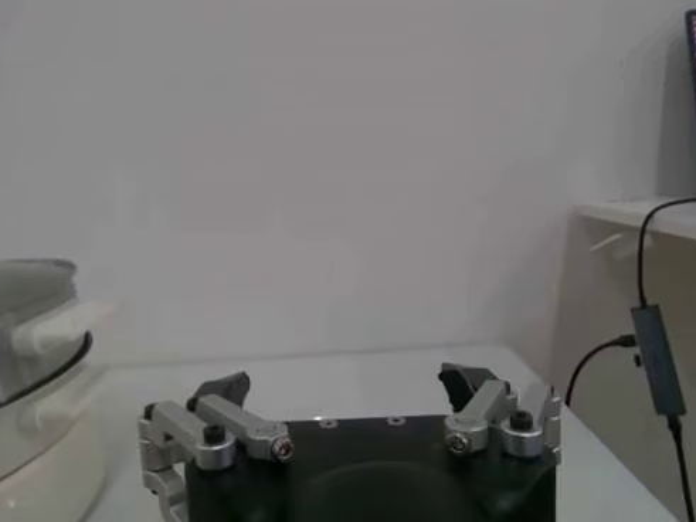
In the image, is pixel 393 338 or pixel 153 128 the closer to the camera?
pixel 153 128

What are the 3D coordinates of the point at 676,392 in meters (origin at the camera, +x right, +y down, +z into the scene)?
(0.378, 0.151, 0.553)

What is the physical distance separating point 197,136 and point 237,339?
0.327 meters

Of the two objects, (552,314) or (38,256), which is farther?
(552,314)

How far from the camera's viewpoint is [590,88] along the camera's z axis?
717 millimetres

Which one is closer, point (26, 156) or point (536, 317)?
point (26, 156)

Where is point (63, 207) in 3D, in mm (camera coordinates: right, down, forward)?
(-436, -81, 688)

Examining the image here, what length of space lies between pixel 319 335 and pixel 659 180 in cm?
59.2

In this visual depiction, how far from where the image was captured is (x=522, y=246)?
766mm

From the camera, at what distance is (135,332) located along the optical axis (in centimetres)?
74.7

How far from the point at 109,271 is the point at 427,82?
0.568 m

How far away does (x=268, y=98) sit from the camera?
0.682m

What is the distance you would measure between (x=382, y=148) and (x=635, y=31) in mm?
402

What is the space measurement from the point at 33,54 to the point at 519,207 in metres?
0.755

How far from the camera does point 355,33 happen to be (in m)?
0.672

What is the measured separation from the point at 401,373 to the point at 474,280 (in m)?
0.201

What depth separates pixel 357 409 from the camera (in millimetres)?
598

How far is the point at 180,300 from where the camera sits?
0.741 meters

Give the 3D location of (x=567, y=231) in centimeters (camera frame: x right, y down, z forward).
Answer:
(35.1, -4.6, 76.7)

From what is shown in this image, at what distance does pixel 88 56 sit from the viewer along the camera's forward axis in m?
0.645

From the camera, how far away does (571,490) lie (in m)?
0.430
